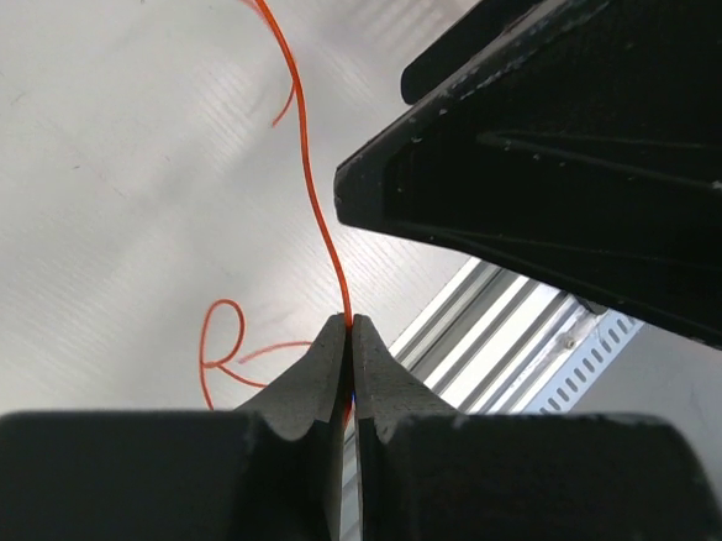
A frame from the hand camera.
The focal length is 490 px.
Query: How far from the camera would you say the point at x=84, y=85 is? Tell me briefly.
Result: The scene depth at the point at x=84, y=85 is 25.8 cm.
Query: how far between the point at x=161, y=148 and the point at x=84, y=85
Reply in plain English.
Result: Straight-line distance, the point at x=161, y=148 to the point at x=84, y=85: 4.9 cm.
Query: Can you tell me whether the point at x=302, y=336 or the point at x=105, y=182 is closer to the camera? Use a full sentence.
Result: From the camera's viewpoint, the closer of the point at x=302, y=336 and the point at x=105, y=182 is the point at x=105, y=182.
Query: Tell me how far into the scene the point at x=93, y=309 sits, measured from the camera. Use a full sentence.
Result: From the viewpoint of this photo, the point at x=93, y=309 is 28.2 cm away.
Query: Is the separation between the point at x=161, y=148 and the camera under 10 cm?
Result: No
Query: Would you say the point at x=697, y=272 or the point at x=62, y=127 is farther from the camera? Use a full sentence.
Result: Ranking the point at x=697, y=272 and the point at x=62, y=127 by depth, the farther comes out as the point at x=62, y=127.
